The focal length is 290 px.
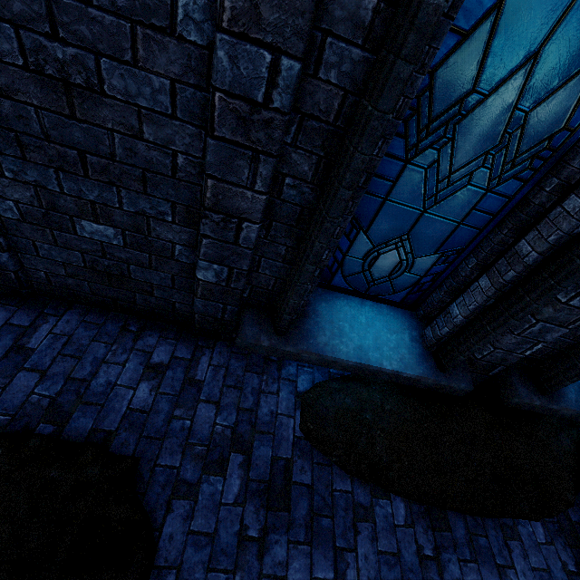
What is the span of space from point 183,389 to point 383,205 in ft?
8.03

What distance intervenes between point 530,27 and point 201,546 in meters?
3.84

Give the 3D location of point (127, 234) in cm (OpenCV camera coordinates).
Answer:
(-129, -44, 231)

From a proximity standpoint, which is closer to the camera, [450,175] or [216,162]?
[216,162]

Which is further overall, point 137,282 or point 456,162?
point 137,282

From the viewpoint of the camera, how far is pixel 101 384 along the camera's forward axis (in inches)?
101

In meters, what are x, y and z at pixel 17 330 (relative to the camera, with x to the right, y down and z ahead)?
(-2.50, 0.37, 2.66)

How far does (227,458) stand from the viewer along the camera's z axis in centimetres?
246

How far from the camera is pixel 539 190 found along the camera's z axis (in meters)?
2.20

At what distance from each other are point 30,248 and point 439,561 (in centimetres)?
434

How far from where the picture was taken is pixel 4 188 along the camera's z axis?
209 centimetres

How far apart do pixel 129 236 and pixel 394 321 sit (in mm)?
2699

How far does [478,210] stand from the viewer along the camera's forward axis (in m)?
2.40

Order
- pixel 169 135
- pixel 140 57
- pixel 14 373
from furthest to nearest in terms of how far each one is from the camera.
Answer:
pixel 14 373 > pixel 169 135 > pixel 140 57

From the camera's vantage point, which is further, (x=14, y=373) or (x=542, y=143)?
(x=14, y=373)

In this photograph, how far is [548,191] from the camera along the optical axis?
2.14 metres

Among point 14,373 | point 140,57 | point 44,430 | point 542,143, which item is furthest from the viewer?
point 14,373

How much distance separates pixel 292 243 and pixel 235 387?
5.17 feet

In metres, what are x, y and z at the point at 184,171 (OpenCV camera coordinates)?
(-0.70, -0.78, 1.91)

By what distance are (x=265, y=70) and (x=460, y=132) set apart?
1413mm

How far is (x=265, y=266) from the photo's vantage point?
2.46 m

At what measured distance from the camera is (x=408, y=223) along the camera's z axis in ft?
8.30

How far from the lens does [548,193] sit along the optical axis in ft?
7.06
